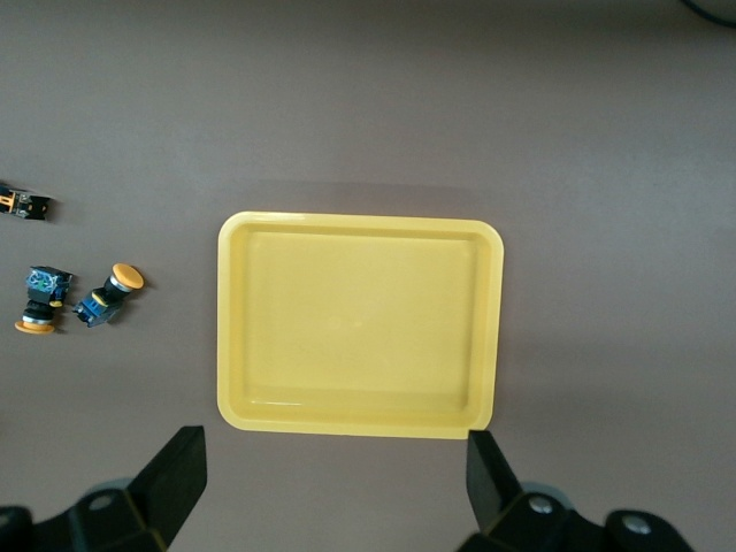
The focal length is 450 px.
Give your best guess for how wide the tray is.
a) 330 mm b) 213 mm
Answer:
a
